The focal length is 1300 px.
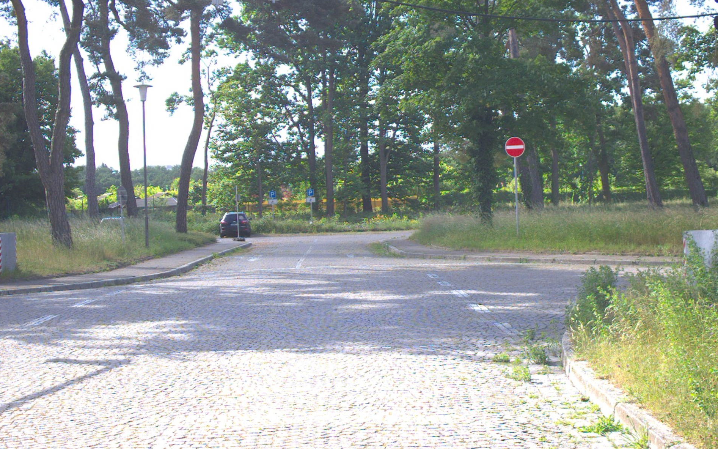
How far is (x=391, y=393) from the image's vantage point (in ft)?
34.6

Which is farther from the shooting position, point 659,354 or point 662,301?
point 662,301

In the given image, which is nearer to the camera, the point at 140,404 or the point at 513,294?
the point at 140,404

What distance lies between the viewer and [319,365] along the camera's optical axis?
1235 cm

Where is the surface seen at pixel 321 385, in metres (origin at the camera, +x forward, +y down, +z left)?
(10.93, 1.34, 0.32)

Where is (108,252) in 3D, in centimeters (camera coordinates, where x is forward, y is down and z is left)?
(3522, 74, 679)

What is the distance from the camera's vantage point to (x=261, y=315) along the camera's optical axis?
17.9 m

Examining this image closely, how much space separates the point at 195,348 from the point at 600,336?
14.6 ft

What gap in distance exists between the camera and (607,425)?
909cm

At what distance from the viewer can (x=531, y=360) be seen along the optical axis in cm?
1246

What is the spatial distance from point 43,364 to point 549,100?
3168 cm

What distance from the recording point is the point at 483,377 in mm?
11499

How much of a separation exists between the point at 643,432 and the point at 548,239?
1132 inches

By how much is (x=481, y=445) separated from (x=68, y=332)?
9450 millimetres

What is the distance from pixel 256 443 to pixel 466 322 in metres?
8.28

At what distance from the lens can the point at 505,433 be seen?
28.7ft

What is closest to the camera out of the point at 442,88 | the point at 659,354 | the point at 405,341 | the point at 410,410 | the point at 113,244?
the point at 410,410

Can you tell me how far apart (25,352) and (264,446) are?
6.85 meters

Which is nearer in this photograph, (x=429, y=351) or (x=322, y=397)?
(x=322, y=397)

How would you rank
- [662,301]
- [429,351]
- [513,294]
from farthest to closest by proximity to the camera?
1. [513,294]
2. [429,351]
3. [662,301]

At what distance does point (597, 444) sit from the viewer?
8516 mm

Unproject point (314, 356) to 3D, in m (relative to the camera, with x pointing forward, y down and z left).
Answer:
(12.82, 1.30, 0.44)

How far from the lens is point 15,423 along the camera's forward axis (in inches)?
378
